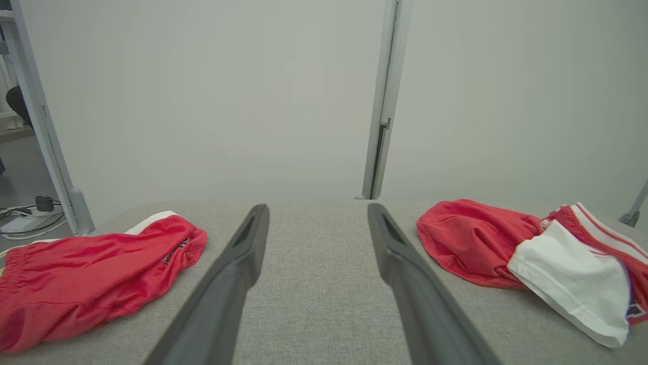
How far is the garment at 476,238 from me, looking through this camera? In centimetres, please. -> The distance between the camera and the garment at 476,238 comes out to 29 cm.
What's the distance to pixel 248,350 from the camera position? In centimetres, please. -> Pixel 248,350 appears at a camera distance of 21 cm.
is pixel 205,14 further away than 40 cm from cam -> yes
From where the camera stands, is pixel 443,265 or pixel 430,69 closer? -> For pixel 443,265 versus pixel 430,69, closer to the camera is pixel 443,265.
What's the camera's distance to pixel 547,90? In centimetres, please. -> The range from the camera to pixel 547,90 is 73 cm.
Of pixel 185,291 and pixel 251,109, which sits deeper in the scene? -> Between pixel 185,291 and pixel 251,109, the more distant from the lens is pixel 251,109.
